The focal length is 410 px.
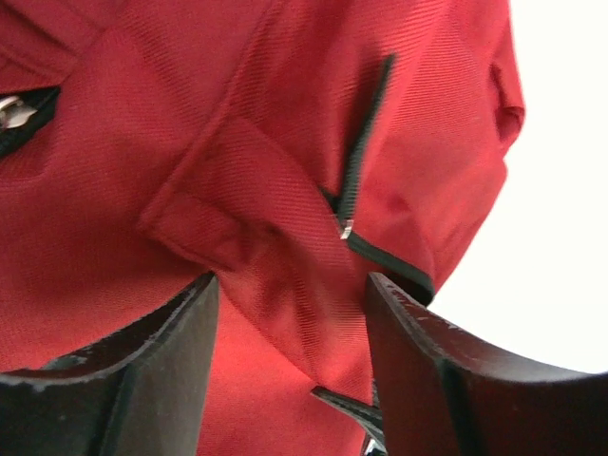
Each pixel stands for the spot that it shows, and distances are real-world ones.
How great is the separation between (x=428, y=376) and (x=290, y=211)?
80 mm

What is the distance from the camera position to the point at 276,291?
0.531 ft

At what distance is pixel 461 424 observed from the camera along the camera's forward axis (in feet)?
0.21

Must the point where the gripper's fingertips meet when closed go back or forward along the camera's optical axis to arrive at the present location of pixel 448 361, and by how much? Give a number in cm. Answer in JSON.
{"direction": "back", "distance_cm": 7.9}

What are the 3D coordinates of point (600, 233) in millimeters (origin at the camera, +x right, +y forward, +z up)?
(365, 507, -6)

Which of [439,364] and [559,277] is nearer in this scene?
[439,364]

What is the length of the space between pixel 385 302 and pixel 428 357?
36 millimetres

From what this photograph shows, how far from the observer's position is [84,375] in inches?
2.32

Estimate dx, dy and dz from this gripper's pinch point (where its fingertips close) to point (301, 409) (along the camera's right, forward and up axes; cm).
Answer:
(0.3, 7.1, -7.9)

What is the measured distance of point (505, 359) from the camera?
2.87 inches

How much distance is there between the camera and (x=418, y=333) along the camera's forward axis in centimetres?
8.9

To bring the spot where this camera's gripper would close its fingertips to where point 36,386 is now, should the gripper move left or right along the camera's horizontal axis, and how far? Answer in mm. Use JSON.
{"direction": "left", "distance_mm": 24}

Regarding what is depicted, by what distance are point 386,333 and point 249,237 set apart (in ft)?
0.21

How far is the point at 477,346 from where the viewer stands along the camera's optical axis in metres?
0.08

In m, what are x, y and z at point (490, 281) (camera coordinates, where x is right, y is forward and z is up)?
(0.256, 0.565, -0.074)

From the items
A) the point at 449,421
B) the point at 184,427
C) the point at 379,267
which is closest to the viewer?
the point at 449,421

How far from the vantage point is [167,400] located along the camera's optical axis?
0.09 metres

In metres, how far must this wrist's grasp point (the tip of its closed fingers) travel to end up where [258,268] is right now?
0.01

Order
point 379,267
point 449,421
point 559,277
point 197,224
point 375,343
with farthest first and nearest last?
point 559,277
point 379,267
point 197,224
point 375,343
point 449,421

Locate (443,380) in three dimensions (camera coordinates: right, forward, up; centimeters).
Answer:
(2.4, 7.0, -2.6)

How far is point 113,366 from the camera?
0.224 feet

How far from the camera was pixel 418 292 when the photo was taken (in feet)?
0.71

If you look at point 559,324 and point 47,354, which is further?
point 559,324

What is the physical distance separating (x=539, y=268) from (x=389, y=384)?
517 mm

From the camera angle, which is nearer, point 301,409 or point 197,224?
point 197,224

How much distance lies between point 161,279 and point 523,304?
1.786 feet

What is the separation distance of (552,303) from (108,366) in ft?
2.00
